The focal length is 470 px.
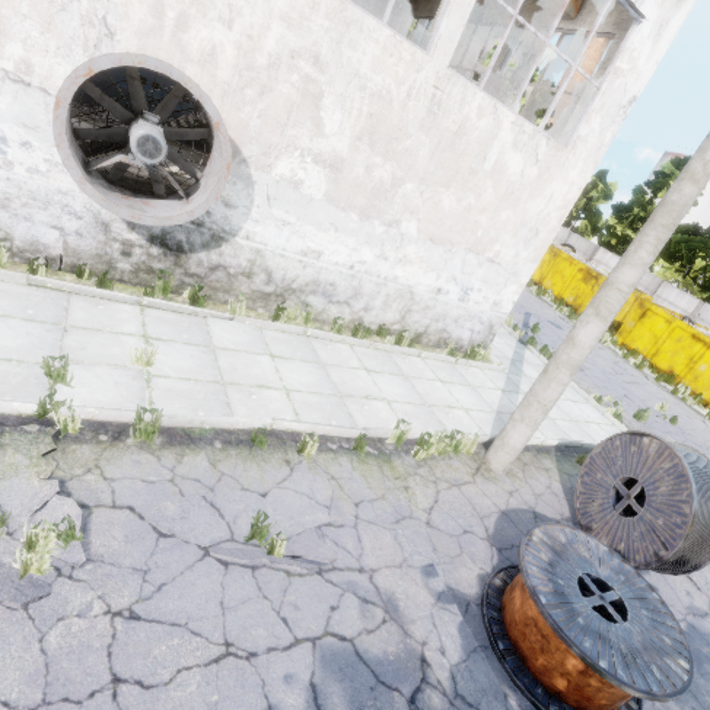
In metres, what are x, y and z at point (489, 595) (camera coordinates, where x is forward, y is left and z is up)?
(5.37, -1.64, -2.93)

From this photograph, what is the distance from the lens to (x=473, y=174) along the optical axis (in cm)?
982

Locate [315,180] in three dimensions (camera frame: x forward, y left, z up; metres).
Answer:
(8.78, 0.66, 3.15)

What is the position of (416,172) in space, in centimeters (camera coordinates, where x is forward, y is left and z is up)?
(937, -126, 357)

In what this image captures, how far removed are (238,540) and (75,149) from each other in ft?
19.8

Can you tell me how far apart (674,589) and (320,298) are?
838cm

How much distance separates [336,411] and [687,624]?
20.5 ft

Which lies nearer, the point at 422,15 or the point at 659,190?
the point at 422,15

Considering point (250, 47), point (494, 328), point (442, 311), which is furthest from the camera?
point (494, 328)

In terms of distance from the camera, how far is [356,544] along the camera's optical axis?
5.38 m

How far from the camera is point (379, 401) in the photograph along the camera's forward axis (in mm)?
8539

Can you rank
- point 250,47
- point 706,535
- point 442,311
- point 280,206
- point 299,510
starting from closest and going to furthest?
point 299,510 → point 706,535 → point 250,47 → point 280,206 → point 442,311

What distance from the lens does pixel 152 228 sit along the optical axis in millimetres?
8300

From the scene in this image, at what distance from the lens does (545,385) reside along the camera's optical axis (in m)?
7.29

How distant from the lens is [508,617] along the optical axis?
5.01 meters

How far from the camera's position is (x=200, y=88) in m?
6.92

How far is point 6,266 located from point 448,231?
7.90 metres

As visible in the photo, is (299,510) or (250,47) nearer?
(299,510)

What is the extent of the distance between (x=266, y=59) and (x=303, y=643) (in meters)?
7.93

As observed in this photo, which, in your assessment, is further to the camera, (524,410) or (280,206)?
(280,206)

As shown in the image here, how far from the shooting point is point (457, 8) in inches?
317

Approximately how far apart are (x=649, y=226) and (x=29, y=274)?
8.97 m

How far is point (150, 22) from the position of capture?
6903 mm
